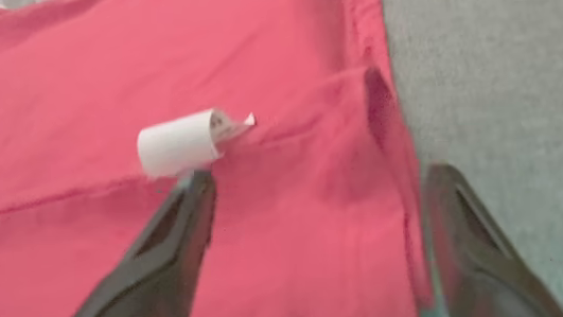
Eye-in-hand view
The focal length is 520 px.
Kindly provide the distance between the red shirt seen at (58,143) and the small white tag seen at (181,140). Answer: Best guess: 9.7 centimetres.
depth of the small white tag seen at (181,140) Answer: Roughly 15.5 centimetres from the viewpoint.
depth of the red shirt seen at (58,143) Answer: Depth: 22.7 centimetres.
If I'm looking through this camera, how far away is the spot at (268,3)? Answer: Around 23.3 centimetres.
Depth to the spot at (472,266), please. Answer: It's about 7.8 centimetres away.
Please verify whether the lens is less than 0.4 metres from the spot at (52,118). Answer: yep
